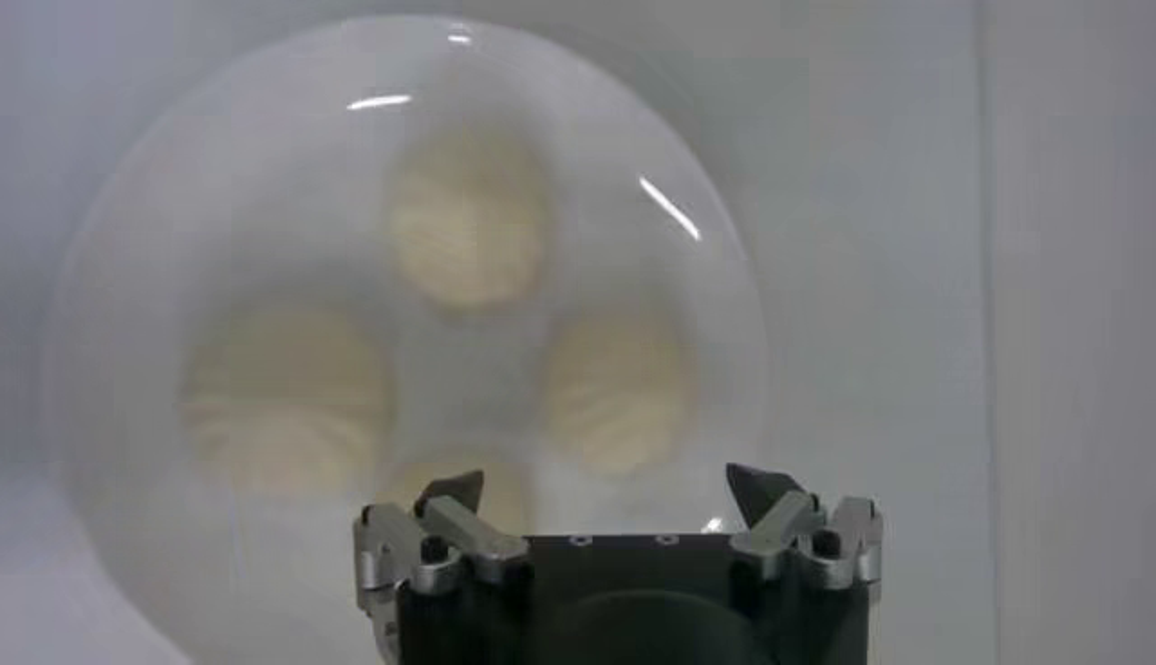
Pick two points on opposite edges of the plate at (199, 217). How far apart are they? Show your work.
True size ≈ 31.7 cm
Edge pixels: (61, 457), (718, 197)
Size in pixels = √((718 − 61)² + (457 − 197)²) = 707 px
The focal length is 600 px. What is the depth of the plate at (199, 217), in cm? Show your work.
Distance = focal length × true size / size in pixels = 600 × 31.7 / 707 = 26.9 cm
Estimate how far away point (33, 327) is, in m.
0.238
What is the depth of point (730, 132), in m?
0.363
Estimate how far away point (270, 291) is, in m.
0.265
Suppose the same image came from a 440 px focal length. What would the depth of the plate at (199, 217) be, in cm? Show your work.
Distance = focal length × true size / size in pixels = 440 × 31.7 / 707 = 19.7 cm
